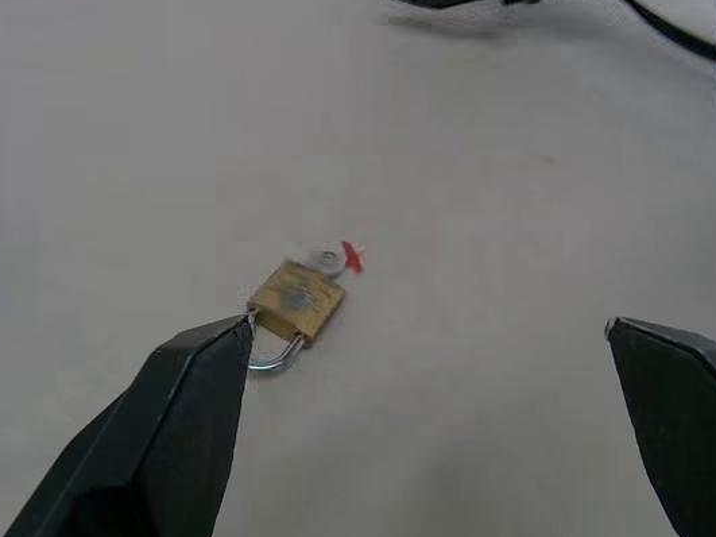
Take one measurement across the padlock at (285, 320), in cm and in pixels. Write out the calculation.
Real span ≈ 2.6 cm
Endpoints: (252, 297), (314, 340)
Span in the image = √((314 - 252)² + (340 - 297)²) = 75 px
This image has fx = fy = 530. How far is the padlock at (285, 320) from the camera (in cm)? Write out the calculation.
Depth = focal length · real span / span in the image = 530 · 2.6 / 75 = 18.4 cm
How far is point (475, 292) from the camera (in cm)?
21.0
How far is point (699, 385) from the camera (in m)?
0.075
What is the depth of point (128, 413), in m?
0.065
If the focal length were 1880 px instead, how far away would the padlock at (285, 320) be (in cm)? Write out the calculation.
Depth = focal length · real span / span in the image = 1880 · 2.6 / 75 = 65.2 cm
